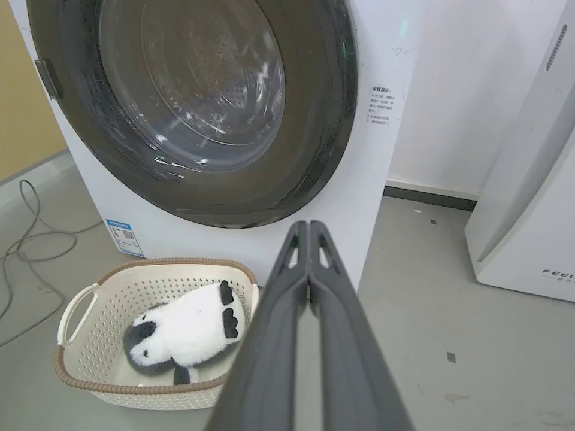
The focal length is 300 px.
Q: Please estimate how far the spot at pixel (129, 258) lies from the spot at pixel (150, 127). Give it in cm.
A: 43.1 cm
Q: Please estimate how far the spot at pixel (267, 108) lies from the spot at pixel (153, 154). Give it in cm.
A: 22.8 cm
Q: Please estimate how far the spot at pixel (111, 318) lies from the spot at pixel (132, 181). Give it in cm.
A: 26.6 cm
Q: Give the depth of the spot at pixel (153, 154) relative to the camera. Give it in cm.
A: 53.7 cm
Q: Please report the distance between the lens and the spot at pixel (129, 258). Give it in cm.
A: 81.8 cm
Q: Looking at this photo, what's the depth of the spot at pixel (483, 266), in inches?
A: 27.6 in
